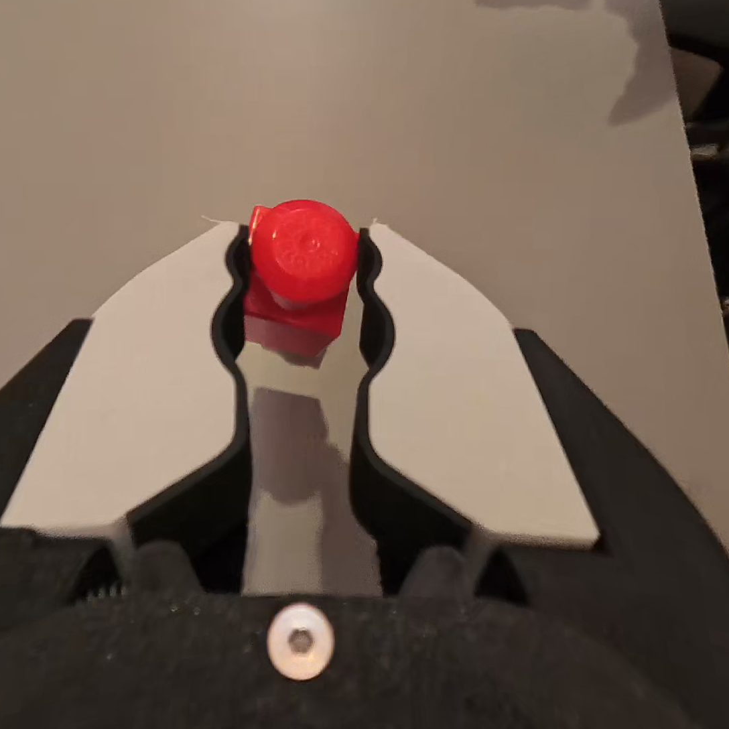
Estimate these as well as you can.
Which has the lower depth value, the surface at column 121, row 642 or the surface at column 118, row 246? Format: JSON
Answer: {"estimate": "surface at column 121, row 642"}
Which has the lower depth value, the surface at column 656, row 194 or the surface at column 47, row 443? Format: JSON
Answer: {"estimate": "surface at column 47, row 443"}
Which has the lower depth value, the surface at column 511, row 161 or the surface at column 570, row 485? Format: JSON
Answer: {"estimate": "surface at column 570, row 485"}
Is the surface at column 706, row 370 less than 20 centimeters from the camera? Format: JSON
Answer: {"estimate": false}
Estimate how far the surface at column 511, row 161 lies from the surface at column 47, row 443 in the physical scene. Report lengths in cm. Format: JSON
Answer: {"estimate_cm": 31}
